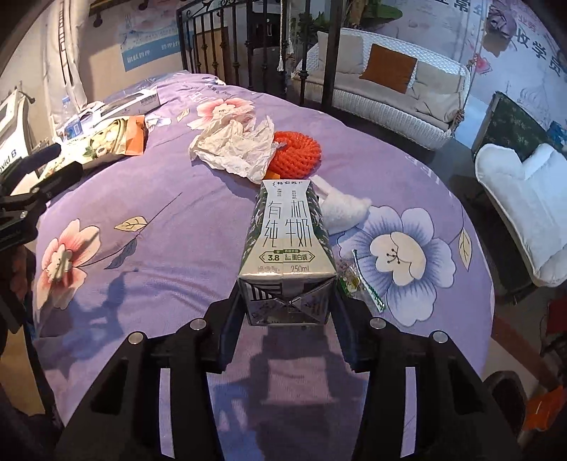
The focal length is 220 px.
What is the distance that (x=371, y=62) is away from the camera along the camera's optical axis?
3.961ft

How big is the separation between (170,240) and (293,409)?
0.214 metres

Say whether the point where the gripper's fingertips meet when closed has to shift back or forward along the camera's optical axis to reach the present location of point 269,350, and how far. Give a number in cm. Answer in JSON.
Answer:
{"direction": "forward", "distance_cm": 3.6}

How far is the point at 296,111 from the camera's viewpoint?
40.3 centimetres

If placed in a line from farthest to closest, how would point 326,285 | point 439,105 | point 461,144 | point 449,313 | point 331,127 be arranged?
point 461,144
point 439,105
point 331,127
point 449,313
point 326,285

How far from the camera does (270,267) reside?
0.098m

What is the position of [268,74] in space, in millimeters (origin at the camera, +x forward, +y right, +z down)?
(1003, -103, -865)

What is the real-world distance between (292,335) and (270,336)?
0.020m

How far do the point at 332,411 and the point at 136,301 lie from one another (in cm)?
20.9

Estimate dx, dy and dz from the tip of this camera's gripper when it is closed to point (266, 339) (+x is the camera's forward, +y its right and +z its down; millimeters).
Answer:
(42, -19, 60)

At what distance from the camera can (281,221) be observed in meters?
0.126

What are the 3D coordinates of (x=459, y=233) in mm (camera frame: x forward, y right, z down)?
(220, 224, 6)

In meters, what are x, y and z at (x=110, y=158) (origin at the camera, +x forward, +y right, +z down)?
(0.317, -0.358, -0.142)

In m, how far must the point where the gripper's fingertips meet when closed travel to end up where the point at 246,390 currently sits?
0.101

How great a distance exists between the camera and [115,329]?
0.149 meters

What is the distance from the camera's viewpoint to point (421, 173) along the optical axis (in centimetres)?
28.5

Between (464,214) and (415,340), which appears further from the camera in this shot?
(464,214)

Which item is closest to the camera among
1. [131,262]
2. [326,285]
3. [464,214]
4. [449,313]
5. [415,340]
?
[415,340]

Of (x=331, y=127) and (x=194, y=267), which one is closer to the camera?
(x=194, y=267)

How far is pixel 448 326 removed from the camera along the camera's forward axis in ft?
0.526

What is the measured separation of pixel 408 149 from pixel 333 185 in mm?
1392

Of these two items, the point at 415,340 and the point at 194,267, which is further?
the point at 194,267

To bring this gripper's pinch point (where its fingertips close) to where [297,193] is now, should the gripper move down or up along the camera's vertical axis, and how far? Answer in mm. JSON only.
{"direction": "up", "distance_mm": 61}

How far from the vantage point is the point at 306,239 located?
113mm

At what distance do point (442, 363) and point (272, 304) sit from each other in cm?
8.1

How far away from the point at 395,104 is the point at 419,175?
3.327 ft

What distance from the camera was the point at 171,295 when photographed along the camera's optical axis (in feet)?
0.606
